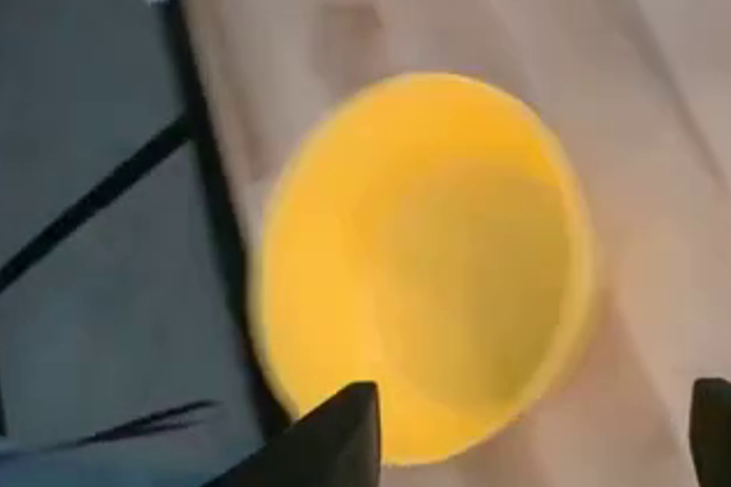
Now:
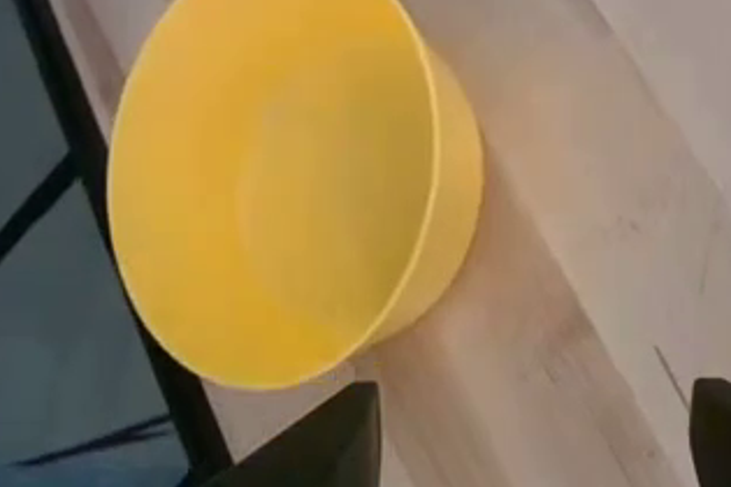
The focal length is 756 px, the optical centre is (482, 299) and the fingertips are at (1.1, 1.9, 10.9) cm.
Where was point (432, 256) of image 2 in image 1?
[554, 370]
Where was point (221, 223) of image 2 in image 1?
[351, 307]
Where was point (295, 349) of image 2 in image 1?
[411, 426]
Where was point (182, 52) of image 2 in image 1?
[337, 157]
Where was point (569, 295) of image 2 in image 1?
[662, 416]
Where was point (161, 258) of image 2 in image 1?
[301, 337]
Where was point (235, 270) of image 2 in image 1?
[360, 349]
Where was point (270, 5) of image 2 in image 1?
[425, 120]
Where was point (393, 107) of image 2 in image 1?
[526, 226]
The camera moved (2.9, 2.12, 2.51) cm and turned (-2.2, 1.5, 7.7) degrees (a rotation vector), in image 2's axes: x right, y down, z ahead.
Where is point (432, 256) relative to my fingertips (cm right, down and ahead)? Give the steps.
Match in image 1: (554, 370)
Lens distortion: small
With the camera's turn undone = (554, 370) rotated by (2.2, -1.5, -7.7) degrees = (541, 332)
Shift in x = 541 − 432 = 109 px
Pixels from centre = 541 − 482 = 59 px
Depth = (focal length × move right − pixels from centre × move ahead) / shift = (756 × 2.9 − 59 × 2.51) / 109 = (2192.4 − 148.09) / 109 = 2044.31 / 109 = 18.8 cm
Right of the camera = (x − centre x) × depth / focal length = (432 − 482) × 18.8 / 756 = -1.2 cm
Down from the camera = (y − centre y) × depth / focal length = (256 − 299) × 18.8 / 756 = -1.1 cm
From the fingertips = (right, down, depth) − fingertips = (-1.2, -1.1, 18.8) − (1.1, 1.9, 10.9) = (-2.3, -3.0, 7.9) cm
Between the fingers? no
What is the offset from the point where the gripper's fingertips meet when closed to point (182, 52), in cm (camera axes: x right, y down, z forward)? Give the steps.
Match in image 1: (337, 157)
Lens distortion: small
With the camera's turn undone = (337, 157) rotated by (2.2, -1.5, -7.7) degrees = (295, 148)
Shift in x = 295 − 182 = 113 px
Pixels from centre = 295 − 482 = -187 px
Depth = (focal length × move right − pixels from centre × move ahead) / shift = (756 × 2.9 − (-187) × 2.51) / 113 = (2192.4 − (-469.37)) / 113 = 2661.77 / 113 = 23.6 cm
Right of the camera = (x − centre x) × depth / focal length = (182 − 482) × 23.6 / 756 = -9.4 cm
Down from the camera = (y − centre y) × depth / focal length = (52 − 299) × 23.6 / 756 = -7.7 cm
From the fingertips = (right, down, depth) − fingertips = (-9.4, -7.7, 23.6) − (1.1, 1.9, 10.9) = (-10.5, -9.6, 12.7) cm
Between the fingers? no
